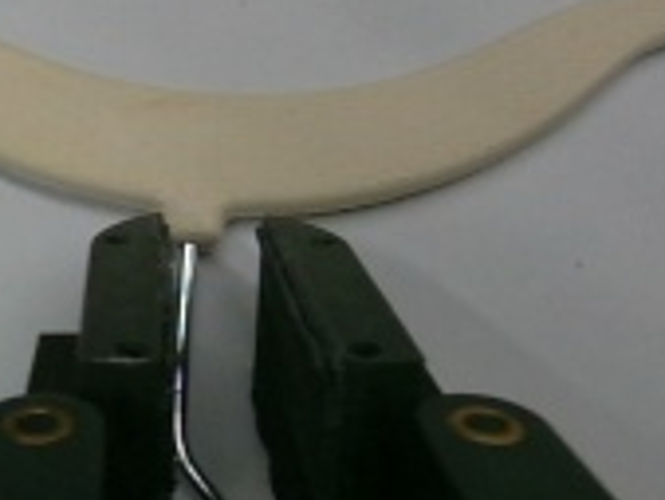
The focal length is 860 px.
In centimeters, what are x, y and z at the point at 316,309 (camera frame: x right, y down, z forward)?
(-0.2, 0.5, 7.8)

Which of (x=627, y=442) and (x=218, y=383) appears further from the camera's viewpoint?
(x=627, y=442)

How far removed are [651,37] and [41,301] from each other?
0.098m

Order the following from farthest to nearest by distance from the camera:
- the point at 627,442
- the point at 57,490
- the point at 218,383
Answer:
the point at 627,442
the point at 218,383
the point at 57,490

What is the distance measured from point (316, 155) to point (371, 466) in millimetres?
58

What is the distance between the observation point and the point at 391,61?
13.3cm

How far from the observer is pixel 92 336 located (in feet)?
0.239

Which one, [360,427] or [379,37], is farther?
[379,37]

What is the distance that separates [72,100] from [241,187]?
28 millimetres

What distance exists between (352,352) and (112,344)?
20 millimetres

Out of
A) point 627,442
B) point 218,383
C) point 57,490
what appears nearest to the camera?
point 57,490

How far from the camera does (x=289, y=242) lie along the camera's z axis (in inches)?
3.54

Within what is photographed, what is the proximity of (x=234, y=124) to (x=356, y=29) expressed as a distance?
2.6cm

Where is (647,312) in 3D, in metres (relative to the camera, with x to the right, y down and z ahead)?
(0.040, 0.008, 0.123)

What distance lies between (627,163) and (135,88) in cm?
7.1

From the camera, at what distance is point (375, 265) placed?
0.390 feet

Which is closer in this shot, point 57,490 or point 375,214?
point 57,490

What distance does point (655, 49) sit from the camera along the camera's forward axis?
0.141m

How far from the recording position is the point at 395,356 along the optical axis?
2.83 inches

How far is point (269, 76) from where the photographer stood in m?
0.128

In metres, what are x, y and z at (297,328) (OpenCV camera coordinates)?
(-0.003, 0.007, 0.079)

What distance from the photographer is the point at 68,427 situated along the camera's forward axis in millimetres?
64

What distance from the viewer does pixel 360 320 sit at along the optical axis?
77 millimetres
